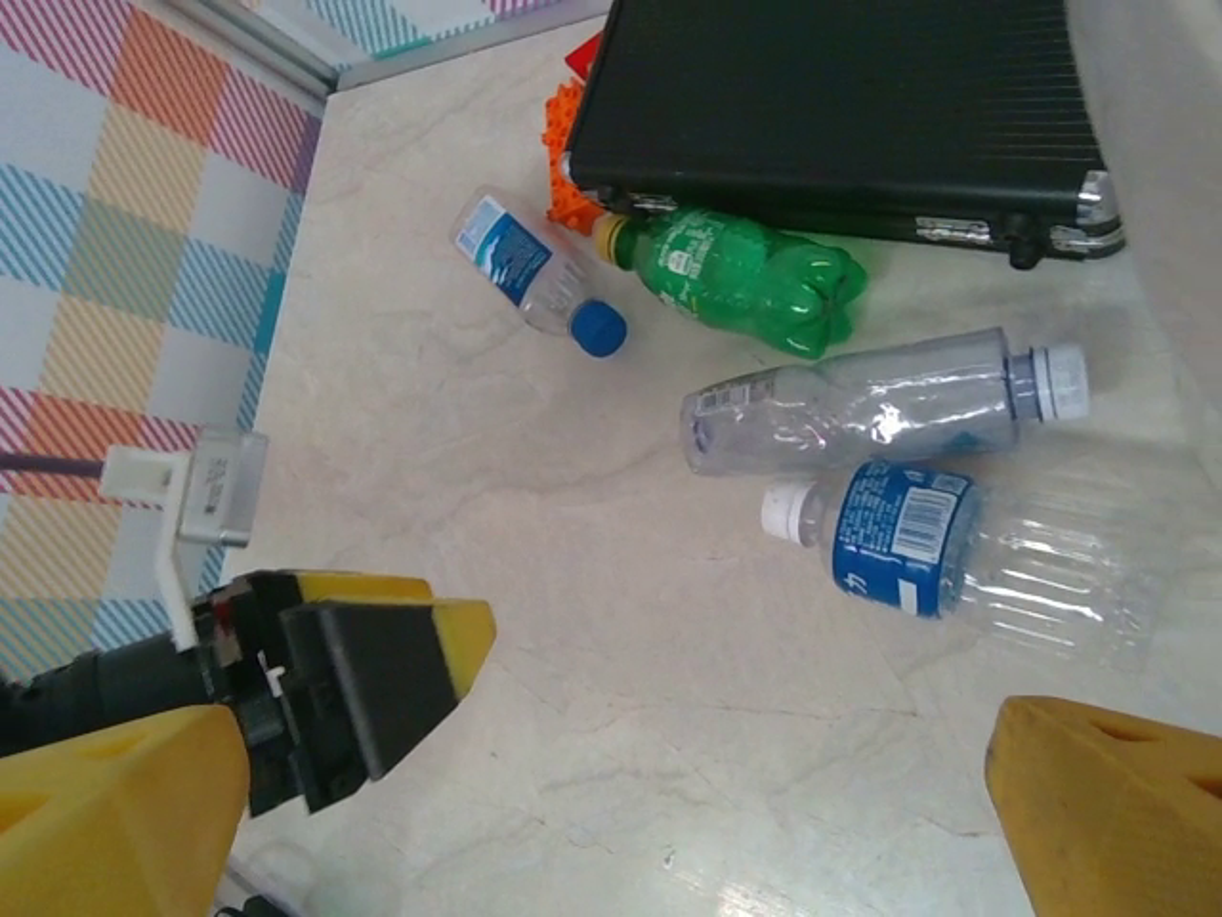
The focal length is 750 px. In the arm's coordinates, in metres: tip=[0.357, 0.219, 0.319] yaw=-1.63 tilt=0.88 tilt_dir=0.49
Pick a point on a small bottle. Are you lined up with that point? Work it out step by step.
Small bottle: at (537, 268)
Going straight down, the gripper lands at: (974, 678)
Offset right in the picture: about -0.207 m
Offset up in the picture: about 0.243 m
Picture right, in the arm's axes = (cos(yaw), sin(yaw)) = (cos(-1.63), sin(-1.63)) = (-0.059, -0.998)
Picture up, in the arm's axes = (-sin(yaw), cos(yaw)) = (0.998, -0.059)
Move = offset right * picture right + offset up * picture up = -0.207 * (-0.059, -0.998) + 0.243 * (0.998, -0.059) = (0.255, 0.192) m
New position = tip + move = (0.357, 0.219) + (0.255, 0.192) = (0.612, 0.411) m
Length of the move = sqrt(0.255^2 + 0.192^2) = 0.319 m
Lined up (within 0.02 m)? 0.319 >= 0.02, so no
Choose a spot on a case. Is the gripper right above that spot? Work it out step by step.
Case: at (841, 106)
Going straight down, the gripper lands at: (974, 678)
Offset right in the picture: about -0.015 m
Offset up in the picture: about 0.263 m
Picture right, in the arm's axes = (cos(yaw), sin(yaw)) = (cos(-1.63), sin(-1.63)) = (-0.059, -0.998)
Picture up, in the arm's axes = (-sin(yaw), cos(yaw)) = (0.998, -0.059)
Move = offset right * picture right + offset up * picture up = -0.015 * (-0.059, -0.998) + 0.263 * (0.998, -0.059) = (0.263, -0.001) m
New position = tip + move = (0.357, 0.219) + (0.263, -0.001) = (0.620, 0.218) m
Length of the move = sqrt(0.263^2 + (-0.001)^2) = 0.263 m
Lined up (within 0.02 m)? 0.263 >= 0.02, so no
